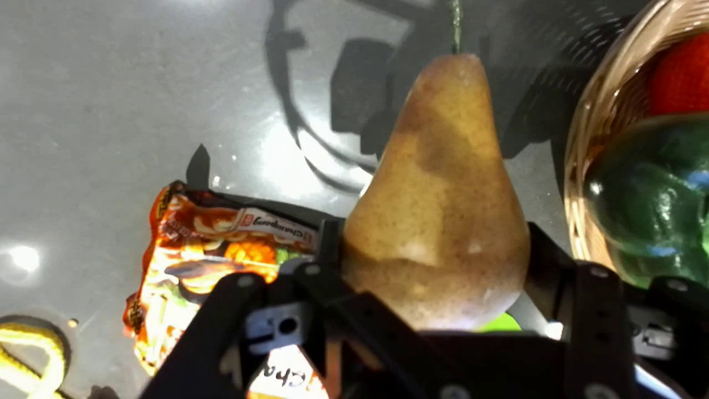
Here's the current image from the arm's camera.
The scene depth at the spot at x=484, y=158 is 137 millimeters.
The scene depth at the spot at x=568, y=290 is 125 millimeters.
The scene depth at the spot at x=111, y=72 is 227 millimeters.
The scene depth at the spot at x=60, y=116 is 237 millimeters.
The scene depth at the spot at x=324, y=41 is 219 millimeters.
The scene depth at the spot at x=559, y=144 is 236 millimeters.
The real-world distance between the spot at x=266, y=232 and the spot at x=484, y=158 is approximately 137 millimeters.
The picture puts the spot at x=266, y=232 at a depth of 231 millimeters.
